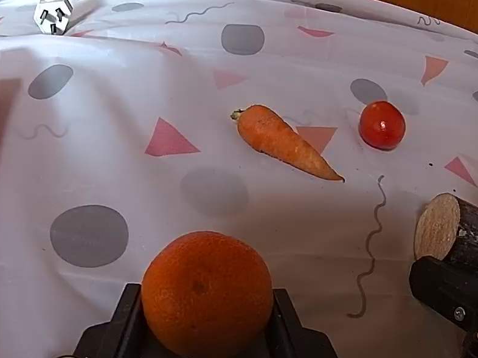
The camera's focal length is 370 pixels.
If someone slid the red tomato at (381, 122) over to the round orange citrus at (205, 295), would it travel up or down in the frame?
down
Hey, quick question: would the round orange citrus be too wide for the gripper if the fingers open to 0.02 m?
yes
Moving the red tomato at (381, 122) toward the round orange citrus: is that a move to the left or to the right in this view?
left
